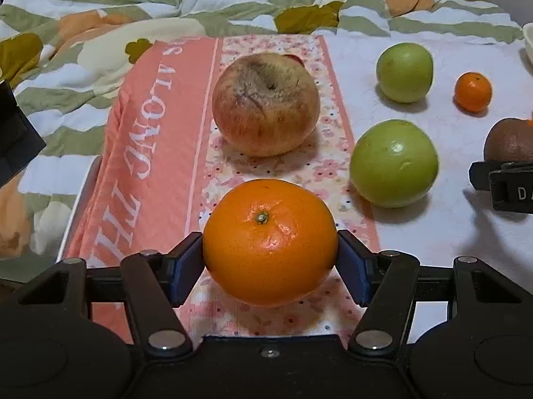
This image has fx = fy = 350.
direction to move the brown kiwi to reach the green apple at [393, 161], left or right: left
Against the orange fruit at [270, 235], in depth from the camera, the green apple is farther.
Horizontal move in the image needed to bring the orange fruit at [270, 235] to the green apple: right.
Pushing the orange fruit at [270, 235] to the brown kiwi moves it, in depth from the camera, farther
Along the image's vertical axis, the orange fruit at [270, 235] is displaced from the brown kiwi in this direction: down.
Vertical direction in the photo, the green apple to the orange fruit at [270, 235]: down.
